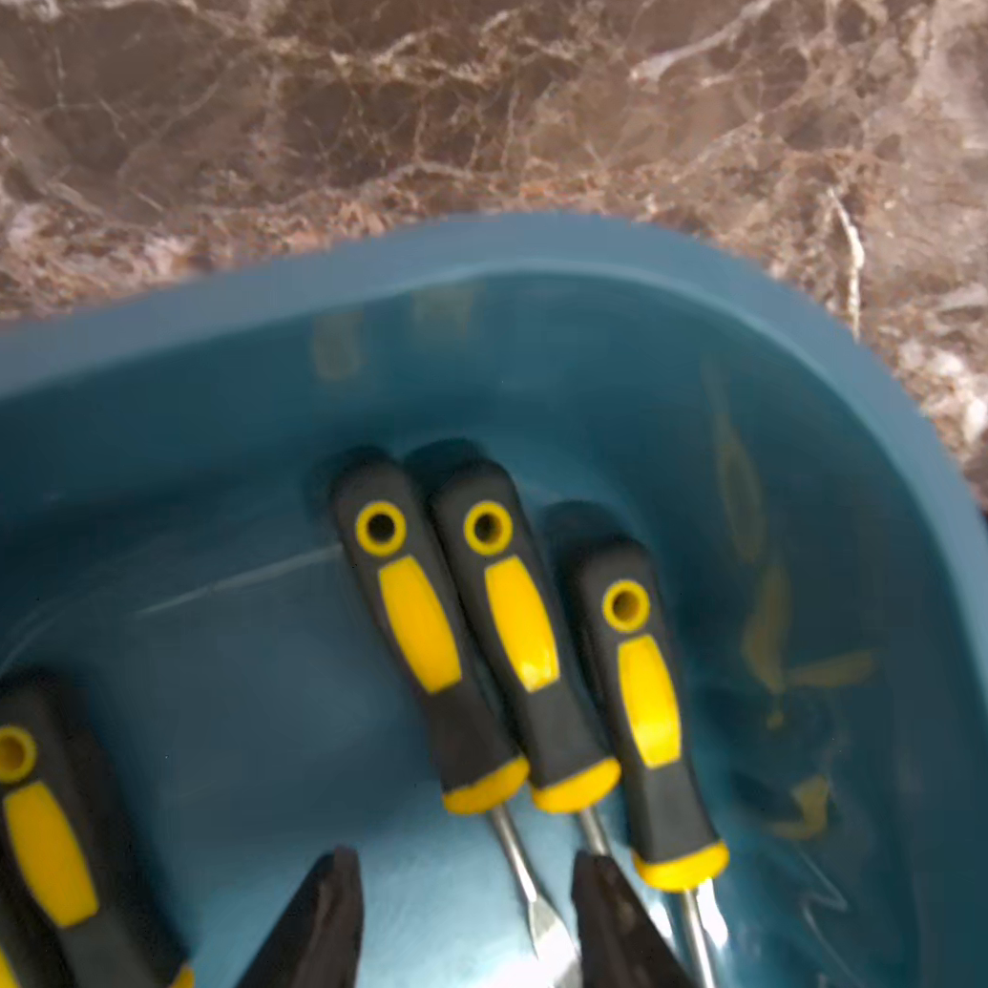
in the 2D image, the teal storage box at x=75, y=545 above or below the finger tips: above
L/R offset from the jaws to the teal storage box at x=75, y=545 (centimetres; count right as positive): -6.7
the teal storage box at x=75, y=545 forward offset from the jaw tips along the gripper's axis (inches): 1.4
